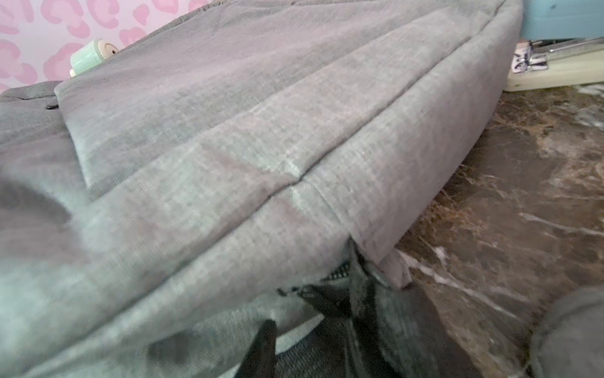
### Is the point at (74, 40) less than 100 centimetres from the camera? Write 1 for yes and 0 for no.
1

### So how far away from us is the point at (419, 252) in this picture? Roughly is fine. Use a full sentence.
The point at (419, 252) appears at a camera distance of 18 centimetres.

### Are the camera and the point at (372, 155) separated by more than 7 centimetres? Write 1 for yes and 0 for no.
1

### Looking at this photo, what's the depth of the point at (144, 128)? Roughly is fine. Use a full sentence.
The depth of the point at (144, 128) is 11 centimetres.

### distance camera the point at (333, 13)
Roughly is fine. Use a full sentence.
The point at (333, 13) lies at roughly 21 centimetres from the camera.

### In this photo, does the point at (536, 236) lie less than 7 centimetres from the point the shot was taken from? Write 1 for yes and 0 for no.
0

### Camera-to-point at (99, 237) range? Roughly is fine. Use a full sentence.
The distance between the lens and the point at (99, 237) is 7 centimetres.

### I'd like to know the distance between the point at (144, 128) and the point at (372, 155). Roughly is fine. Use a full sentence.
The actual distance between the point at (144, 128) and the point at (372, 155) is close to 9 centimetres.

